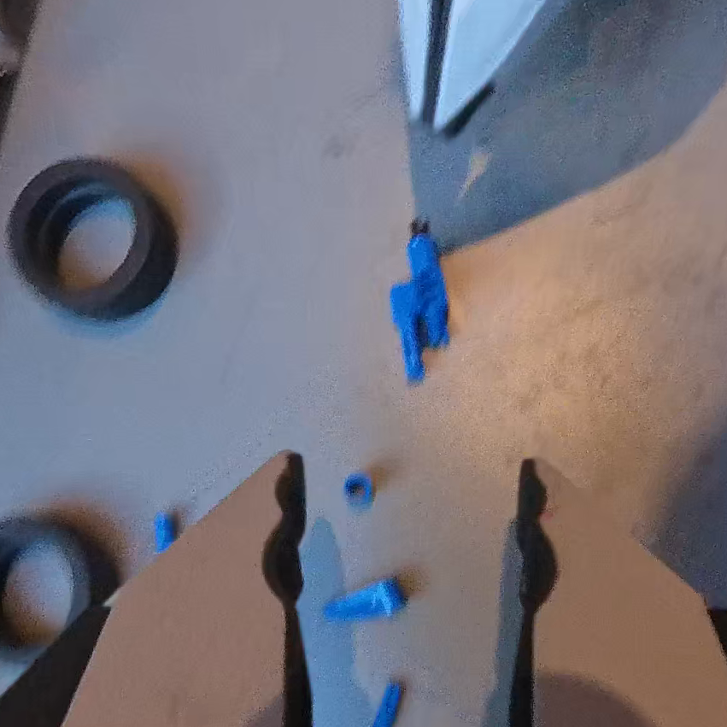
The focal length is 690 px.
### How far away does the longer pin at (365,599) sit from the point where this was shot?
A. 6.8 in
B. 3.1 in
A

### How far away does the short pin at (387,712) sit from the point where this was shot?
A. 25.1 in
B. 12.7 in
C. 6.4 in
C

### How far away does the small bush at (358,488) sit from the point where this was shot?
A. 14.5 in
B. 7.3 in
B

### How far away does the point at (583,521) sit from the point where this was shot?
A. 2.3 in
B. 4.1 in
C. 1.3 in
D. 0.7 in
B

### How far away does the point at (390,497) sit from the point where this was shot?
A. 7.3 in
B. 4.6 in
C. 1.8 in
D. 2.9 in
A

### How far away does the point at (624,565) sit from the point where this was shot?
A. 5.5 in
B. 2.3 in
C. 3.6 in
C

